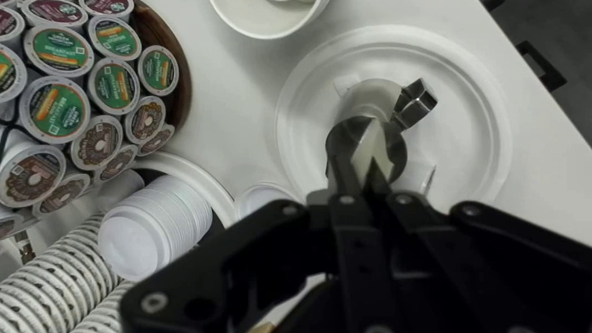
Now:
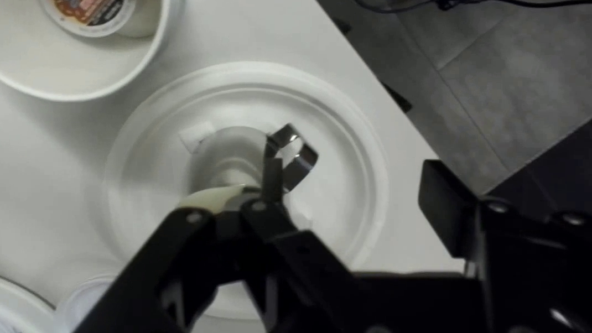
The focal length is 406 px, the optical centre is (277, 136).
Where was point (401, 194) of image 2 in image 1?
[527, 156]
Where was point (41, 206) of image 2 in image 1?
[233, 123]
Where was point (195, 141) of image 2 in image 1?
[344, 88]
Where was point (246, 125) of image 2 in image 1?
[385, 77]
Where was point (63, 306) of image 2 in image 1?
[238, 199]
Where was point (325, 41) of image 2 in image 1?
[465, 9]
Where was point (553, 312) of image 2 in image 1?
on the gripper
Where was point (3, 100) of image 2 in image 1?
[219, 46]
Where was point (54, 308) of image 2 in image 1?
[233, 200]
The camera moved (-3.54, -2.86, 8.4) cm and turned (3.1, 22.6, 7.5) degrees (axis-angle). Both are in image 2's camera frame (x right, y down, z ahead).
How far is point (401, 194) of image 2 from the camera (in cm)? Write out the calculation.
Match in image 1: (527, 156)
Lens distortion: small
With the camera's turn undone = (527, 156) rotated by (-3.1, -22.6, -7.5) degrees = (344, 155)
Parallax in x = 344 − 401 = -57 px
Pixels from centre = 344 − 277 = 67 px
Depth = (focal length × move right − pixels from centre × move ahead) ÷ parallax = (406 × (-3.54) − 67 × 8.4) ÷ (-57) = (-1437.24 − 562.8) ÷ (-57) = -2000.04 ÷ (-57) = 35.1 cm
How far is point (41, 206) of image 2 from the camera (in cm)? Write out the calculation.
Match in image 1: (233, 123)
Lens distortion: small
With the camera's turn undone = (233, 123) rotated by (-3.1, -22.6, -7.5) degrees = (54, 163)
Parallax in y = 163 − 206 = -43 px
Pixels from centre = 163 − 136 = 27 px
Depth = (focal length × move down − pixels from centre × move ahead) ÷ parallax = (406 × (-2.86) − 27 × 8.4) ÷ (-43) = (-1161.16 − 226.8) ÷ (-43) = -1387.96 ÷ (-43) = 32.3 cm
